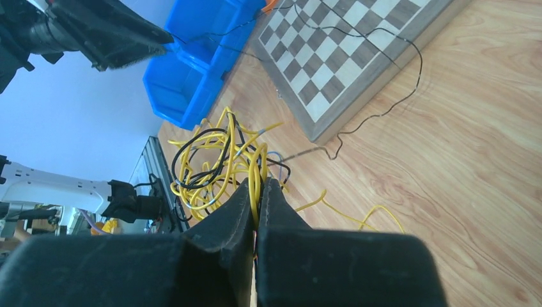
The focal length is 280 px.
the chequered wooden chessboard located at (324, 64) lateral side relative to the gripper - right
jaw tips to the chequered wooden chessboard located at (324, 64) forward along the approach axis - 0.267 m
